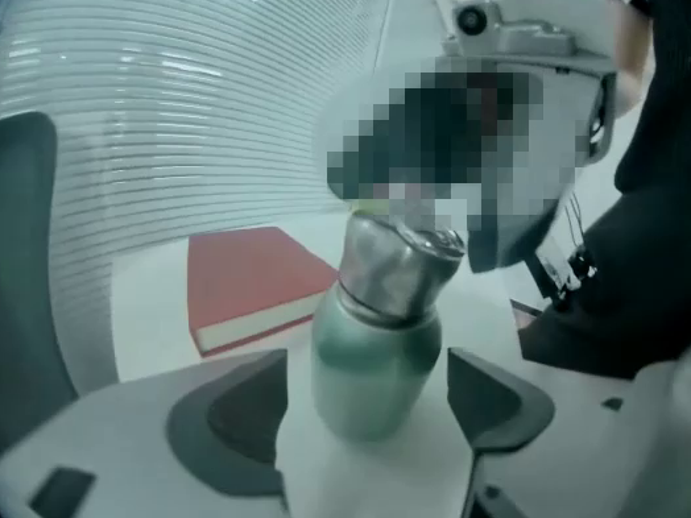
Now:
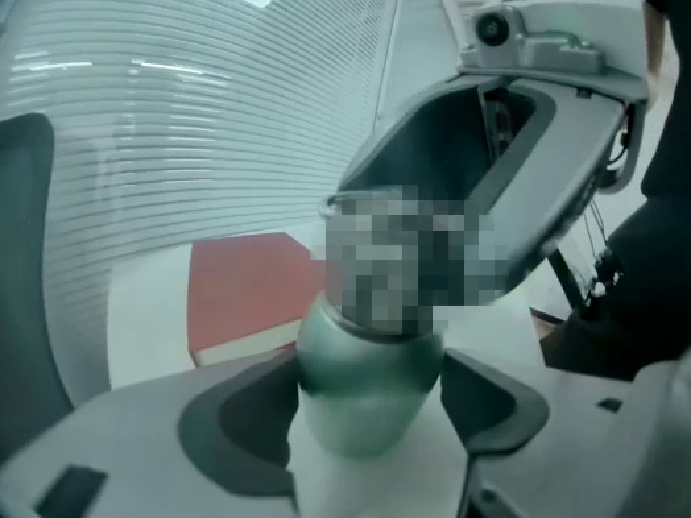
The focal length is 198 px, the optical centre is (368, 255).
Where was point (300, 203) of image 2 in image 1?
[290, 198]
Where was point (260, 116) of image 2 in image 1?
[250, 113]
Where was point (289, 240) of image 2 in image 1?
[280, 234]
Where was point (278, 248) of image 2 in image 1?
[270, 241]
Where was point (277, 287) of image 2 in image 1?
[269, 277]
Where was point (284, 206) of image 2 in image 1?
[274, 200]
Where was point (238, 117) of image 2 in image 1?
[228, 115]
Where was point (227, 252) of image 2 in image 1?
[221, 245]
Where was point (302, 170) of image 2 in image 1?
[292, 165]
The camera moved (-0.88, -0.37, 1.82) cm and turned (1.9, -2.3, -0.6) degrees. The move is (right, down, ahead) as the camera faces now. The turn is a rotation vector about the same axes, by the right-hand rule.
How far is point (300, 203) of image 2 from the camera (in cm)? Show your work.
Match in image 1: (290, 198)
Lens distortion: small
Corrected for the turn = (290, 198) rotated by (-1.9, 2.3, 0.6) degrees = (300, 205)
Shift in y = 205 - 203 = 2 px, too small to triangulate
Estimated depth: about 56.2 cm
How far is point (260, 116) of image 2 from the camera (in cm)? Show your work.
Match in image 1: (250, 113)
Lens distortion: too large to triangulate
Estimated depth: about 36.5 cm
